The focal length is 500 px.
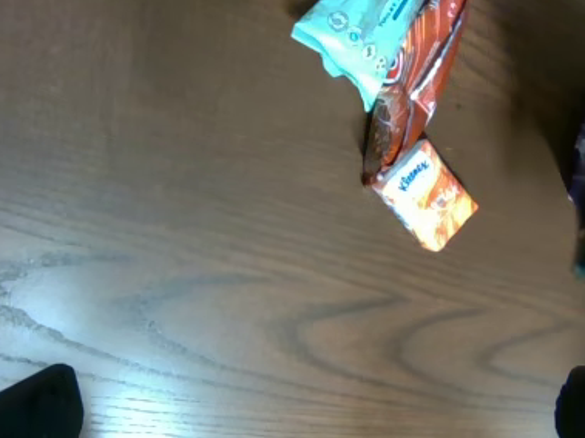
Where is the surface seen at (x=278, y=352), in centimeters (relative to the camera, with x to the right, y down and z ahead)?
(-1.0, 10.2, 38.4)

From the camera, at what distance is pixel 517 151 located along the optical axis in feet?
1.405

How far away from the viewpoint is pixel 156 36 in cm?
32.7

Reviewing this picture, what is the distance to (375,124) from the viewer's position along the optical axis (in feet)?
1.197

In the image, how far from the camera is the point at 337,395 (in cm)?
40.5

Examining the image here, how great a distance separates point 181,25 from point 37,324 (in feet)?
0.707

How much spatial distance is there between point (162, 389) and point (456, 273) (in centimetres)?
25.2

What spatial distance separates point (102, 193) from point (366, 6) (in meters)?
0.212

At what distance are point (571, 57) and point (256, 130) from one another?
29.7cm

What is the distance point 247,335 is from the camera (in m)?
0.375

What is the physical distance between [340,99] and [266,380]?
0.219 meters

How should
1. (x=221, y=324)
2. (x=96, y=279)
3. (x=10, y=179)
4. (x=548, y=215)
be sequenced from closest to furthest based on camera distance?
1. (x=10, y=179)
2. (x=96, y=279)
3. (x=221, y=324)
4. (x=548, y=215)

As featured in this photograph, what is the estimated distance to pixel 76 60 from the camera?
0.316 metres

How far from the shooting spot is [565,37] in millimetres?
428

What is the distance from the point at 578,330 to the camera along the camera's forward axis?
1.573 feet

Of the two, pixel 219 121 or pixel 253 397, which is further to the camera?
pixel 253 397

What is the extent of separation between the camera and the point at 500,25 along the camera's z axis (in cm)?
40.6

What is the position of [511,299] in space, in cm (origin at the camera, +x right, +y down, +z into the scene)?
(20.1, 7.4, 44.8)

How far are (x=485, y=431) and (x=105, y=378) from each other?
1.114ft

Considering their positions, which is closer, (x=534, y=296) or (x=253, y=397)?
(x=253, y=397)

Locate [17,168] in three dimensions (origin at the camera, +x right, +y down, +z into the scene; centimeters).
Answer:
(-16.8, -3.1, 31.4)

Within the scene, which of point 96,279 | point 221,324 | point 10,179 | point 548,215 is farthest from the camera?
point 548,215

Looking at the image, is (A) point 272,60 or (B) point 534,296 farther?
(B) point 534,296
